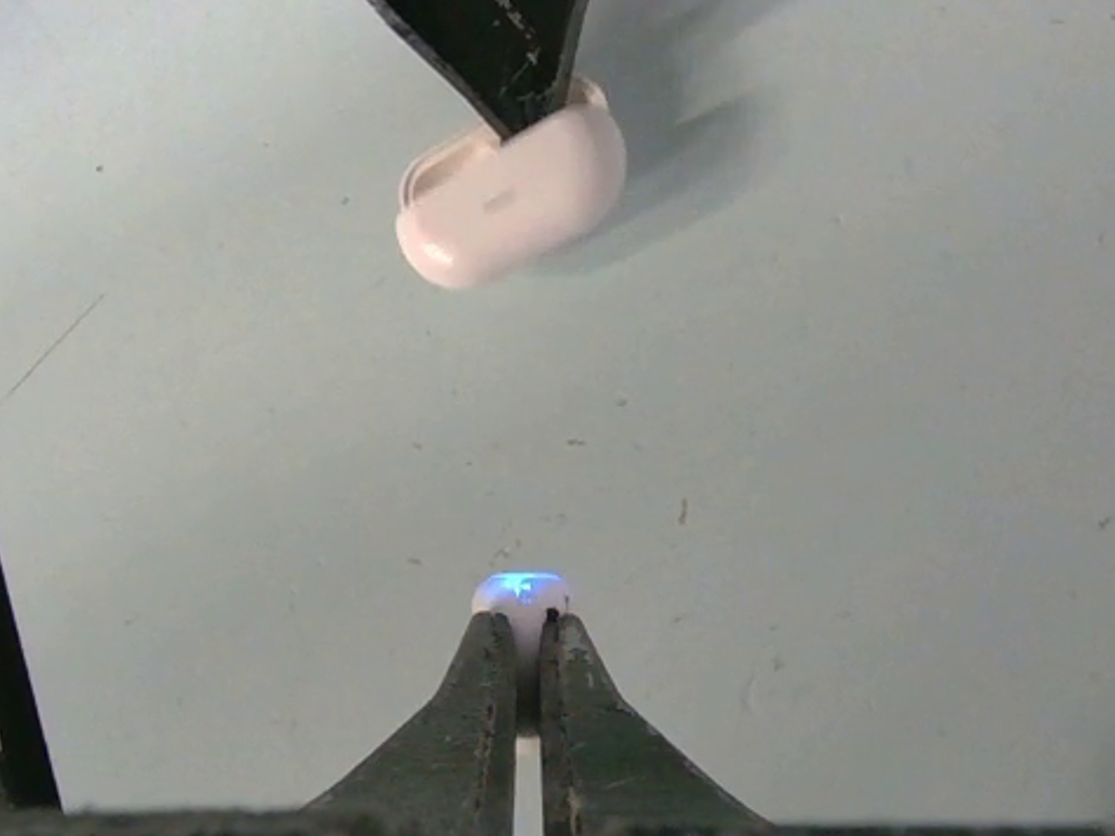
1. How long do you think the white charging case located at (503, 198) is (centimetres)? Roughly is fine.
about 7 cm
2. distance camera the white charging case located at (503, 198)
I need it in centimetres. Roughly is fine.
about 27 cm
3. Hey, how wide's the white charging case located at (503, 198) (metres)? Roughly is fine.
about 0.04 m
